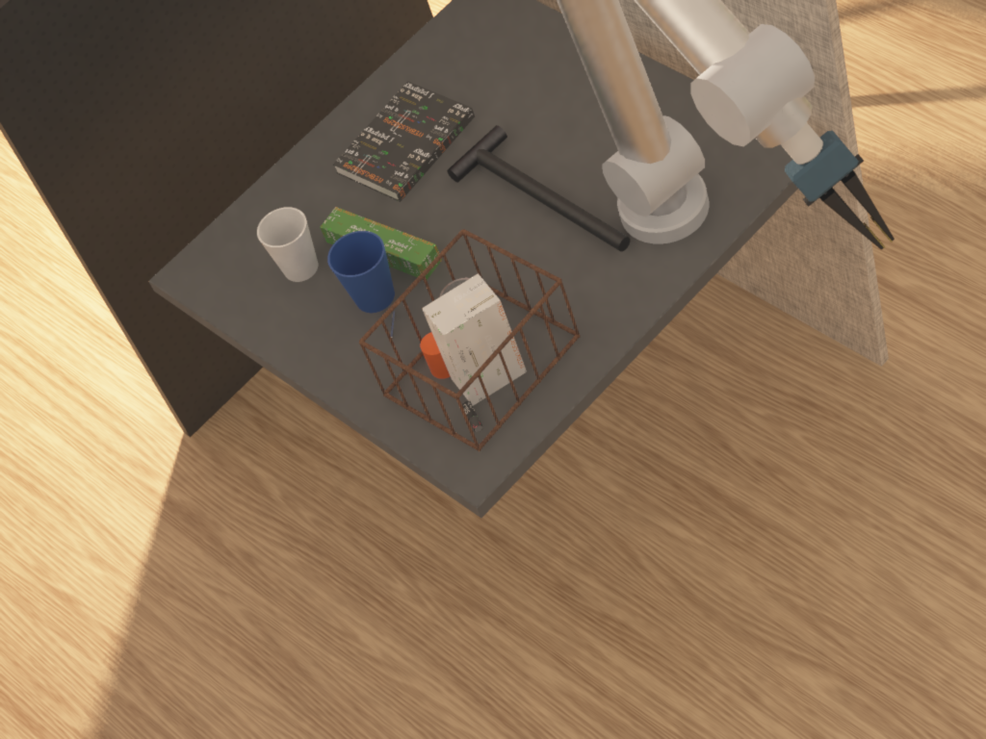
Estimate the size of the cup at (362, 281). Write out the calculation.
Physical span ≈ 12.2 cm
Edges: (351, 233), (369, 312)
Apparent span = √((369 - 351)² + (312 - 233)²) = 81 px
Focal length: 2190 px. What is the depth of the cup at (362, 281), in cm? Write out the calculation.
Depth = focal length · physical span / apparent span = 2190 · 12.2 / 81 = 329.9 cm
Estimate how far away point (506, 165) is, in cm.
341.9
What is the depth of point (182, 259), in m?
3.494
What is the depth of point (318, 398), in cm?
326.7
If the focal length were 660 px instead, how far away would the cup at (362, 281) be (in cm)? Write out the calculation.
Depth = focal length · physical span / apparent span = 660 · 12.2 / 81 = 99.4 cm
